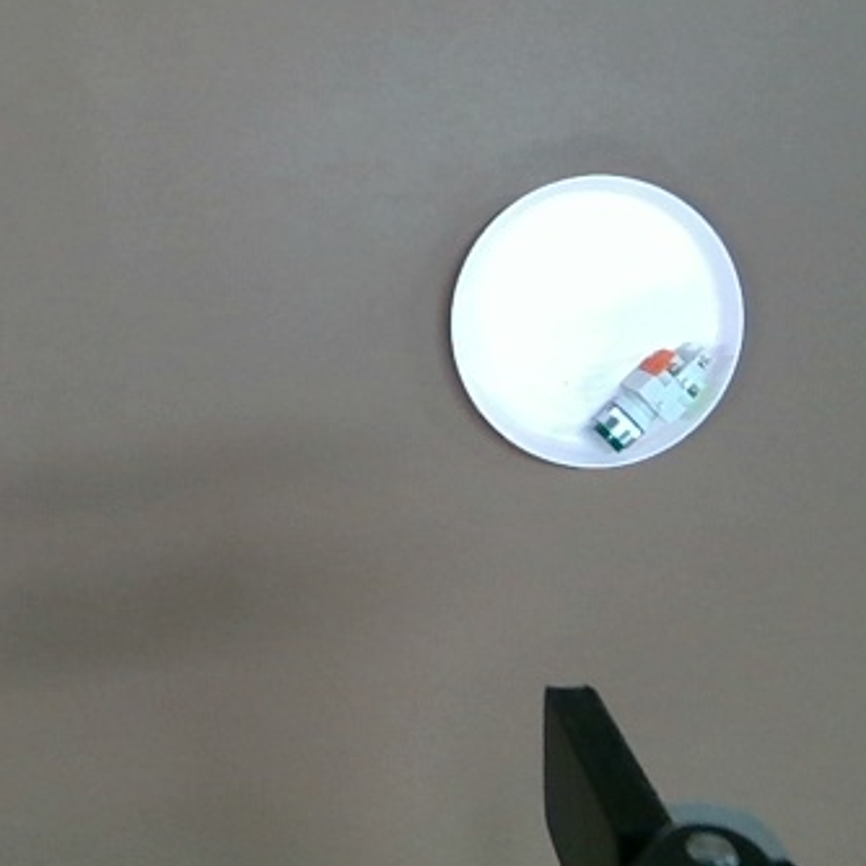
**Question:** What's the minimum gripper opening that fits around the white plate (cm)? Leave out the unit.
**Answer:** 18.4

